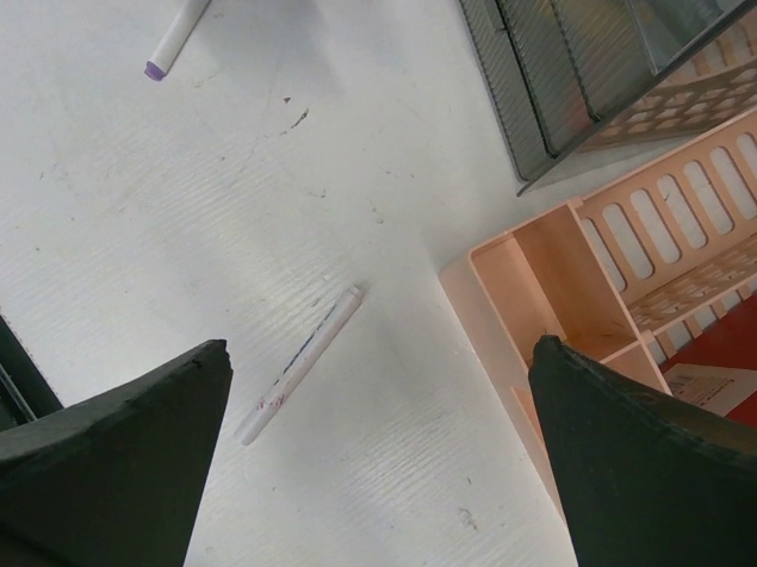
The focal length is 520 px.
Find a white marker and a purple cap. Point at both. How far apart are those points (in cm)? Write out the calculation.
White marker: at (351, 298), depth: about 33.6 cm
Purple cap: at (154, 72), depth: about 34.5 cm
Gap across the image: about 20.3 cm
Depth gap = 34.5 - 33.6 = 0.9 cm
Distance = sqrt(gap across the image^2 + depth gap^2) = sqrt(20.3^2 + 0.9^2) = 20.3 cm
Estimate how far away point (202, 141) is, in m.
0.347
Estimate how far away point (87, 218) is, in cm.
33.6
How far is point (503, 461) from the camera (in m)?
0.343
